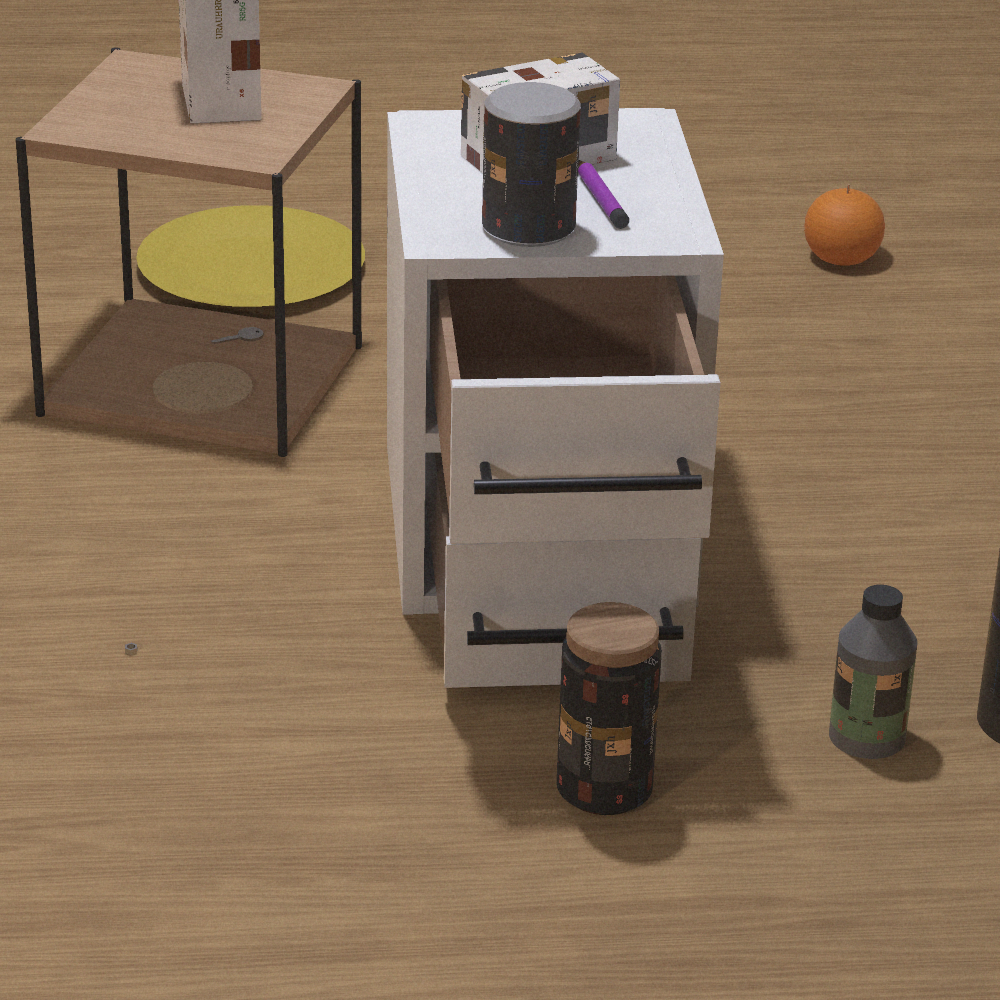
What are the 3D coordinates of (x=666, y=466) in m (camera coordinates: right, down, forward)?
(0.123, -0.025, 2.055)

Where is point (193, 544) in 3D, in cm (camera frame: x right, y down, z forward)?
(-26.4, 3.8, 239.1)

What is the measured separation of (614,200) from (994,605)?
17.21 inches

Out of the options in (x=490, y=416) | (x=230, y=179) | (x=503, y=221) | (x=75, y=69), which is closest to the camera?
(x=490, y=416)

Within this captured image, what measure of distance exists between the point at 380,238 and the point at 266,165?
52.0 cm

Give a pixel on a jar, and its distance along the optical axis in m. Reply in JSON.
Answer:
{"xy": [608, 708], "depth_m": 2.023}

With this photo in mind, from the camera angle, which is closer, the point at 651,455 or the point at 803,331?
the point at 651,455

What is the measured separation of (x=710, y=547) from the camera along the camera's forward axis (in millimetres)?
2406

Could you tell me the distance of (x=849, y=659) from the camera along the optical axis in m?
2.114

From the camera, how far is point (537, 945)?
1952 millimetres

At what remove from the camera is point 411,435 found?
2217mm

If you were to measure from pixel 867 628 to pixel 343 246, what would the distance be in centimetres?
94.8

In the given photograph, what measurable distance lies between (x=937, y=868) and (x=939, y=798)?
0.280 ft

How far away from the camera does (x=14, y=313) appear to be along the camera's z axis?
9.015 feet

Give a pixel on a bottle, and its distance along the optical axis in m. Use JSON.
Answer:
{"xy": [873, 678], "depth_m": 2.110}

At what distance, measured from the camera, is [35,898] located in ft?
6.507

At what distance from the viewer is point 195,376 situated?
2.607 meters

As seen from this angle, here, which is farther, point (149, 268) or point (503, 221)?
point (149, 268)

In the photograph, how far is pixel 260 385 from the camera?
8.540 ft
